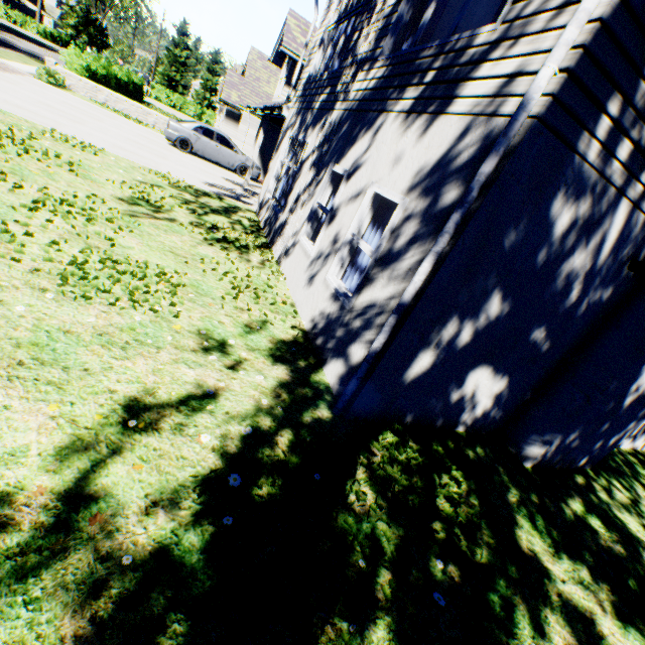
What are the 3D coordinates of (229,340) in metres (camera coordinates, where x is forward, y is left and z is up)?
(4.30, 1.24, -0.24)

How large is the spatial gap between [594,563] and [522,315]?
9.85 ft

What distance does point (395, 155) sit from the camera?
172 inches

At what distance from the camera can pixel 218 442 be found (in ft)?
9.70

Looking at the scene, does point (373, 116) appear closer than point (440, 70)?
No

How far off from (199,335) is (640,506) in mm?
7716

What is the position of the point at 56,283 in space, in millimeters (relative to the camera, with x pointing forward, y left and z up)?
(3836, 3159, 462)

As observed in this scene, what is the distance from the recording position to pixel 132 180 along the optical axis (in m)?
8.55

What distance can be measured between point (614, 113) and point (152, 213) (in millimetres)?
7717

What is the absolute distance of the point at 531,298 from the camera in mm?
3807

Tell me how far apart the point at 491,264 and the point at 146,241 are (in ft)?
18.4

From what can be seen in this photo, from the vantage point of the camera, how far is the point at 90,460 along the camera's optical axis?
7.77ft

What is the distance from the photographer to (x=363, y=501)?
10.2ft

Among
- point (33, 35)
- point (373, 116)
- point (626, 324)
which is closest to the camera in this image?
point (626, 324)

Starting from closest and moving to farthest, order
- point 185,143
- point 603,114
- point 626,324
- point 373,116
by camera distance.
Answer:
point 603,114 → point 626,324 → point 373,116 → point 185,143

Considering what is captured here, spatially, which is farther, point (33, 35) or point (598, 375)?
point (33, 35)

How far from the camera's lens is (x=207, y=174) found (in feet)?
45.4

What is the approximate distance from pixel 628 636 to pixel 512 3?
623cm

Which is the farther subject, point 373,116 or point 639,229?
point 373,116

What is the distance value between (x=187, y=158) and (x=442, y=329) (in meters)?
15.9

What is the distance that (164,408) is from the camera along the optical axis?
9.90ft

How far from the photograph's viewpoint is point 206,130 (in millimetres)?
16000

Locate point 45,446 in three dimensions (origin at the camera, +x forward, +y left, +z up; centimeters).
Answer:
(231, 198, -89)
